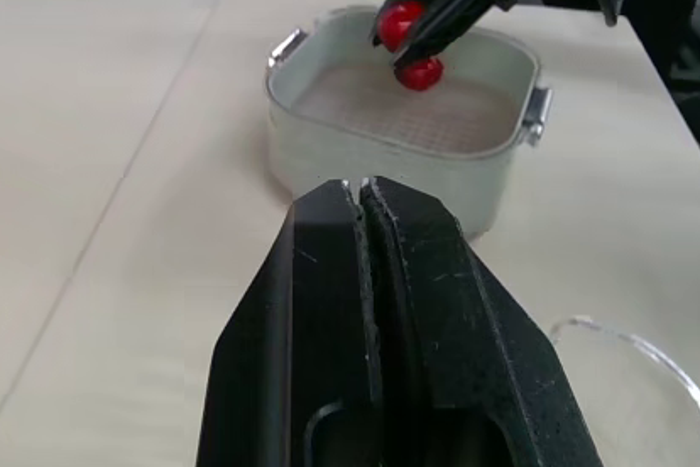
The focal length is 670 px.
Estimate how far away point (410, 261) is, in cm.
7.0
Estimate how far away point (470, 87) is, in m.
0.445
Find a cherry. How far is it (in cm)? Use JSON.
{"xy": [421, 75], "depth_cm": 43.6}
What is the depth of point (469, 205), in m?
0.358
